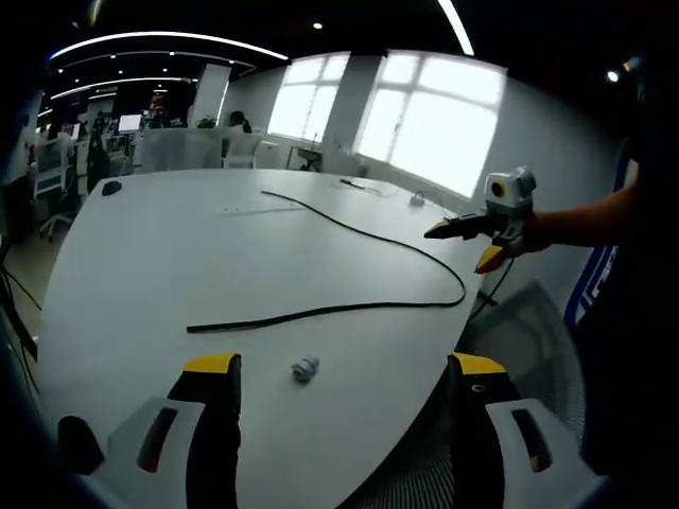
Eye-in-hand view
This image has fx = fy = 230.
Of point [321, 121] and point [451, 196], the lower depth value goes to point [451, 196].
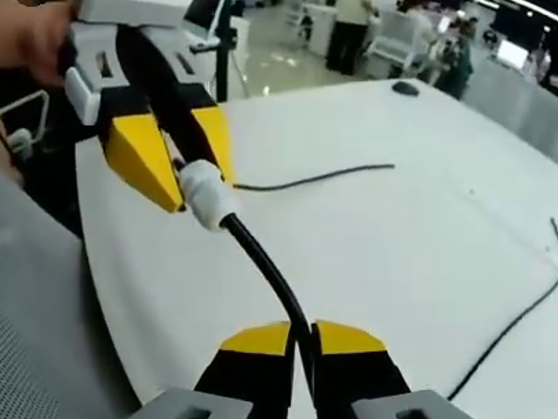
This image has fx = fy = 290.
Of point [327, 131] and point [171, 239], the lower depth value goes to point [171, 239].
